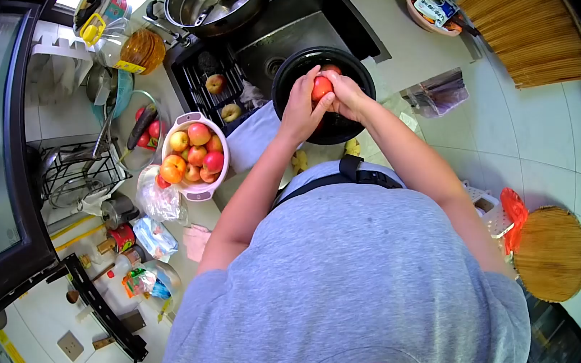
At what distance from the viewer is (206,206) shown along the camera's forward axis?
2.391ft

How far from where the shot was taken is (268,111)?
61.8 centimetres

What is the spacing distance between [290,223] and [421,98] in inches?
29.42

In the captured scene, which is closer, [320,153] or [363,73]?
[363,73]

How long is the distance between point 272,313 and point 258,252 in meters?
0.07

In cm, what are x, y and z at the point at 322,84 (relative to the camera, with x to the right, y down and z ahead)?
(6.5, -19.6, 41.1)

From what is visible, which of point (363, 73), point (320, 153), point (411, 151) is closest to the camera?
point (411, 151)

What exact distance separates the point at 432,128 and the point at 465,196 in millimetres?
1137

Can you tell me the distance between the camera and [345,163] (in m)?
0.35

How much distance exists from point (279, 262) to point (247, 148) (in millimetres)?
495

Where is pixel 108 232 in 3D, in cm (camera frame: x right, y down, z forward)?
(-74.8, 20.3, 66.2)

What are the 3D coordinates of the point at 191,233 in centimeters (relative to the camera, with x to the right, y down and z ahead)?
(-35.6, 18.7, 72.2)

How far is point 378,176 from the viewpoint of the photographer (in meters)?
0.34

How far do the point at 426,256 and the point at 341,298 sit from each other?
3.43 inches

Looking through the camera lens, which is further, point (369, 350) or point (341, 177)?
point (341, 177)

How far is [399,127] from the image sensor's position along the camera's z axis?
0.33 m

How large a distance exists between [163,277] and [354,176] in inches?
31.51

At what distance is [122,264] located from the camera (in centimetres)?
63.7

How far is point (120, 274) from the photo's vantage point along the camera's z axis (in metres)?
0.62

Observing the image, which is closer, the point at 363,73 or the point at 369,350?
the point at 369,350

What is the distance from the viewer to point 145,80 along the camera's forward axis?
63.2 centimetres

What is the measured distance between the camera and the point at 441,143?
3.759 feet

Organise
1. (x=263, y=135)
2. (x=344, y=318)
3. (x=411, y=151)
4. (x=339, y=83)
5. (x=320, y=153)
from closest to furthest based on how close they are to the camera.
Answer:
(x=344, y=318) → (x=411, y=151) → (x=339, y=83) → (x=263, y=135) → (x=320, y=153)
